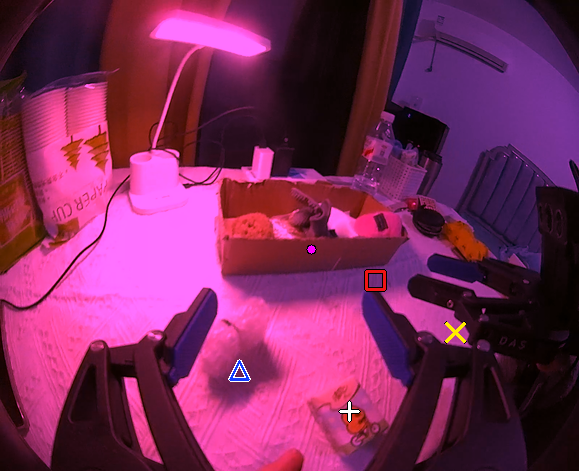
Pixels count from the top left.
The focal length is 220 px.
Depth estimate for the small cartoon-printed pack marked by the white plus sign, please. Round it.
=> 5 inches
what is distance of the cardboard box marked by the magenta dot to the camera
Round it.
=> 10 inches
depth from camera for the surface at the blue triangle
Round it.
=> 6 inches
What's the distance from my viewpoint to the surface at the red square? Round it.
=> 12 inches
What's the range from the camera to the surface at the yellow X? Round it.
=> 9 inches
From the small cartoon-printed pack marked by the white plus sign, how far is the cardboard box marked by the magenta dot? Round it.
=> 7 inches
